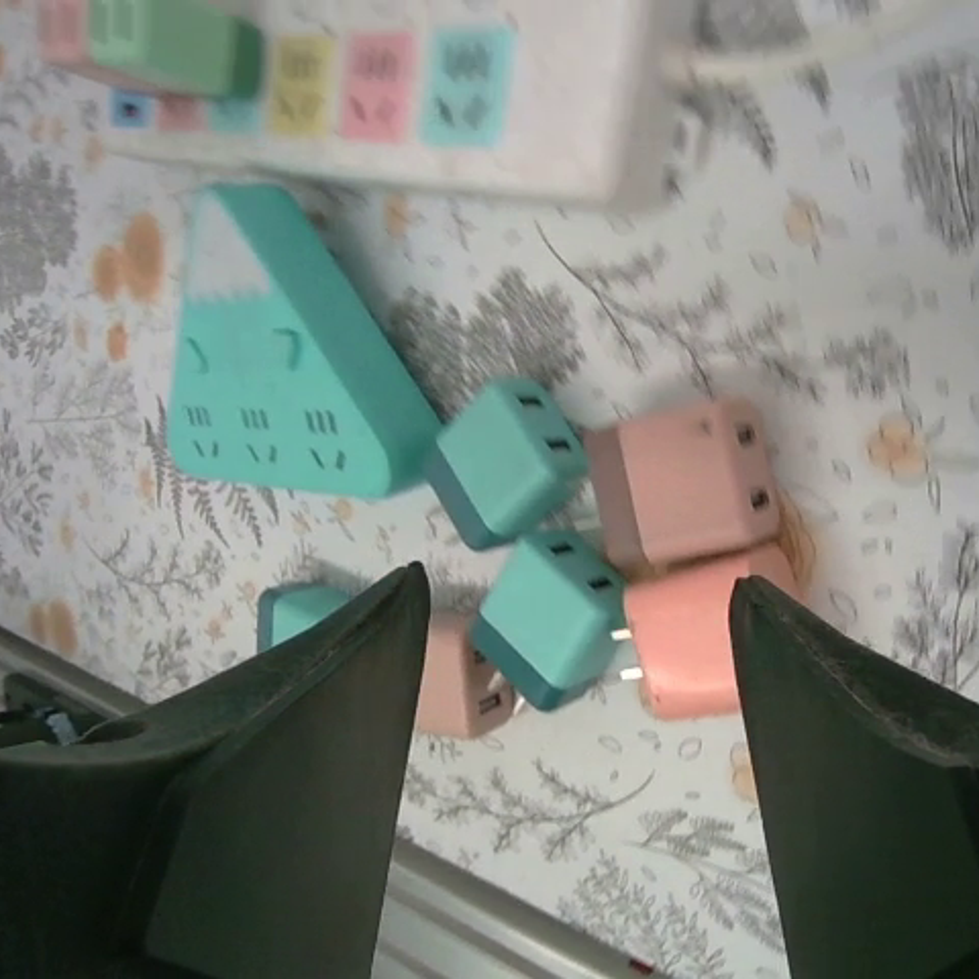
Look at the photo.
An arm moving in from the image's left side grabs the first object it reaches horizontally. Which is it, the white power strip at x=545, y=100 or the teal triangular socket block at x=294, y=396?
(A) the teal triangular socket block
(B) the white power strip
(A)
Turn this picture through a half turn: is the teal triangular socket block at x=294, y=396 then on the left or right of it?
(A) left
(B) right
(B)
